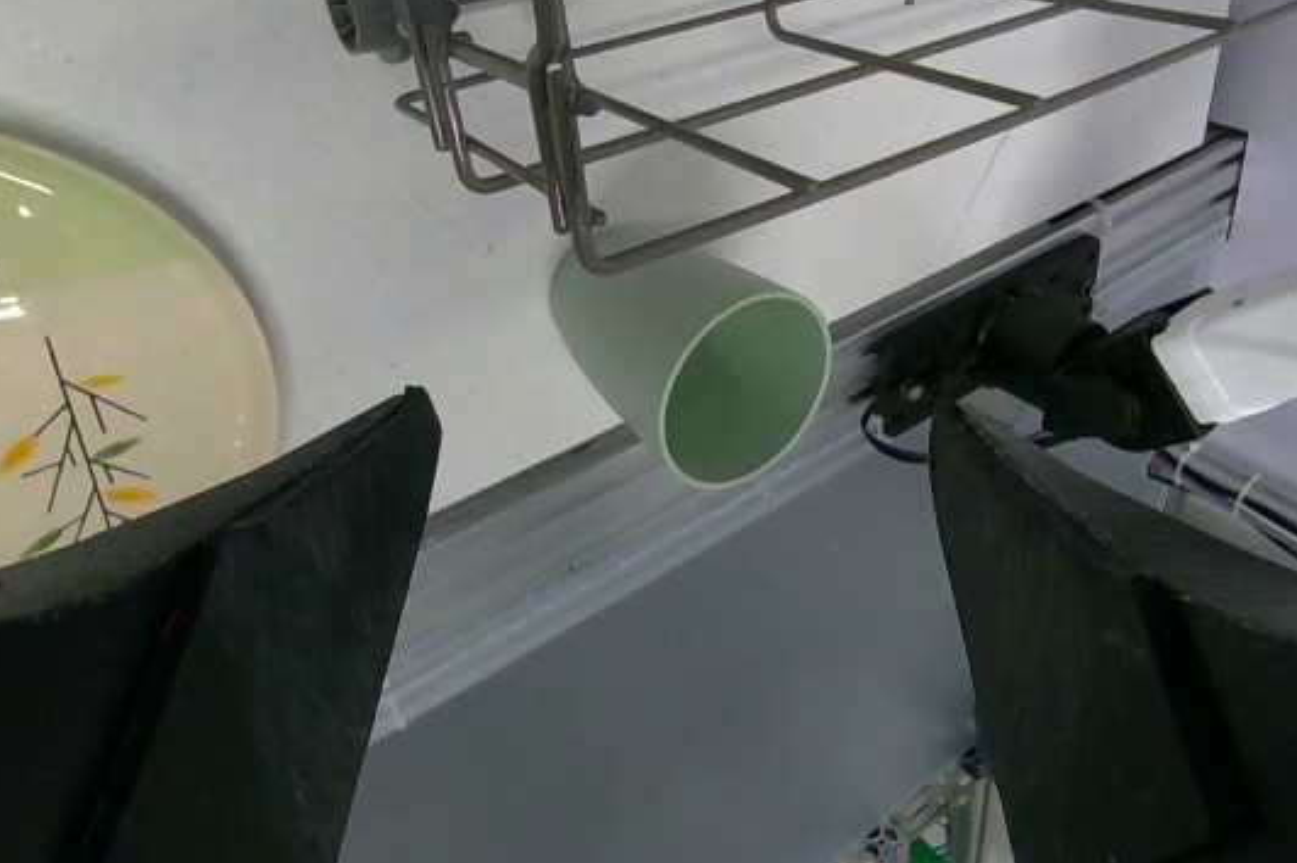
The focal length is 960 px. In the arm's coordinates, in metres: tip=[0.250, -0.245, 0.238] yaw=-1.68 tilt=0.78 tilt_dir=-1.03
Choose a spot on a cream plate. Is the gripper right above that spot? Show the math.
Cream plate: pixel (106, 364)
Going straight down, the gripper lands at: (281, 122)
Offset right in the picture ≈ -0.068 m
Offset up in the picture ≈ -0.067 m
Picture right, in the arm's axes = (cos(yaw), sin(yaw)) = (cos(-1.68), sin(-1.68)) = (-0.109, -0.994)
Picture up, in the arm's axes = (-sin(yaw), cos(yaw)) = (0.994, -0.109)
Move = offset right · picture right + offset up · picture up = -0.068 · (-0.109, -0.994) + (-0.067) · (0.994, -0.109) = (-0.059, 0.075) m
Target = tip + move = (0.250, -0.245) + (-0.059, 0.075) = (0.191, -0.170) m
Length of the move = √((-0.059)² + 0.075²) = 0.095 m
Lined up (within 0.02 m)? 0.095 ≥ 0.02, so no
